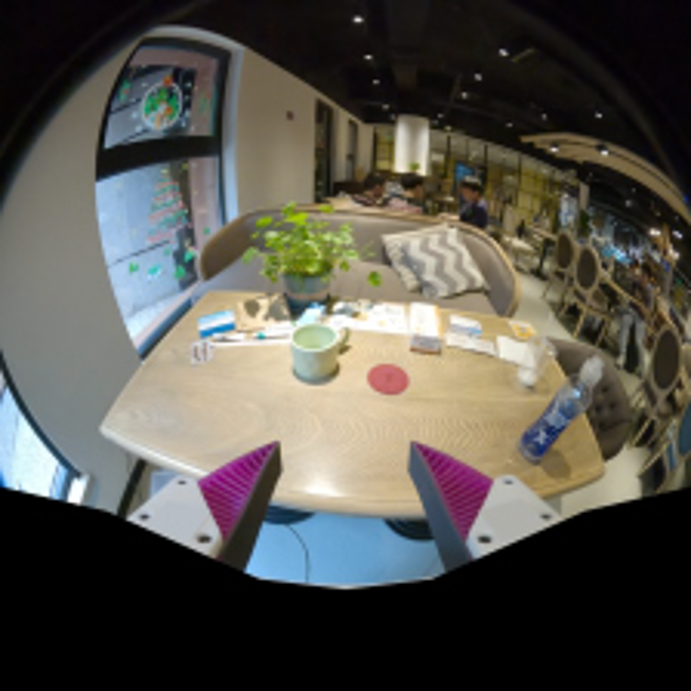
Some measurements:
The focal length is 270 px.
Q1. The spot at pixel (399, 131) — depth? Tell me briefly.
A1. Roughly 3.896 m from the viewpoint.

Q2. Compute the depth of the spot at pixel (183, 442) in camera coordinates. Answer in a sentence.
A2. I'd say 0.407 m.

Q3. distance camera the spot at pixel (417, 507)
Answer in a sentence.
A3. I'd estimate 0.348 m.

